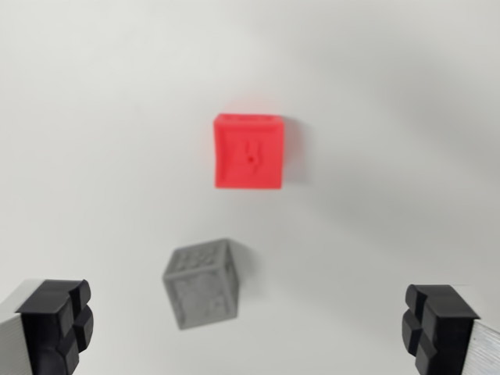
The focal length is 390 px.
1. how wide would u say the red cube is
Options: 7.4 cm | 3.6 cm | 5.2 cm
5.2 cm
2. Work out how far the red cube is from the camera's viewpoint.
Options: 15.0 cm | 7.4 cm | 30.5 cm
30.5 cm
